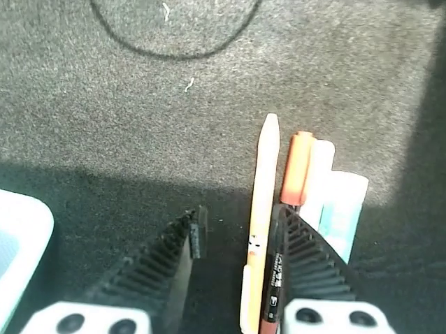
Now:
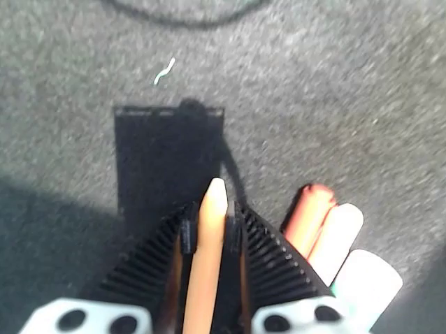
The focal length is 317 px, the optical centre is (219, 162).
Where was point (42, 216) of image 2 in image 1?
[130, 193]
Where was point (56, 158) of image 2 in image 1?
[133, 153]
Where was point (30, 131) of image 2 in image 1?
[116, 138]
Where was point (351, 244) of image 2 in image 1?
[340, 174]
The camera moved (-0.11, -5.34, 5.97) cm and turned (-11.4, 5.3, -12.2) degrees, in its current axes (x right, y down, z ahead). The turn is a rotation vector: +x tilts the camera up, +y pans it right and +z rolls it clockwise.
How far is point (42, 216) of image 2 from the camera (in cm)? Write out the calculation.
In image 1: (130, 193)
Lens distortion: small
Without the rotation = (130, 193) rotated by (11.4, -5.3, 12.2) degrees = (99, 107)
Shift in y = 107 − 216 = -109 px
Pixels from centre = 107 − 162 = -55 px
Depth = (focal length × move down − pixels from centre × move ahead) ÷ shift = (317 × (-5.34) − (-55) × 5.97) ÷ (-109) = (-1692.78 − (-328.35)) ÷ (-109) = -1364.43 ÷ (-109) = 12.5 cm
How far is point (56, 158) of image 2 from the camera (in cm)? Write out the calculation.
In image 1: (133, 153)
Lens distortion: small
Without the rotation = (133, 153) rotated by (11.4, -5.3, 12.2) degrees = (108, 65)
Shift in y = 65 − 158 = -93 px
Pixels from centre = 65 − 162 = -97 px
Depth = (focal length × move down − pixels from centre × move ahead) ÷ shift = (317 × (-5.34) − (-97) × 5.97) ÷ (-93) = (-1692.78 − (-579.09)) ÷ (-93) = -1113.69 ÷ (-93) = 12.0 cm
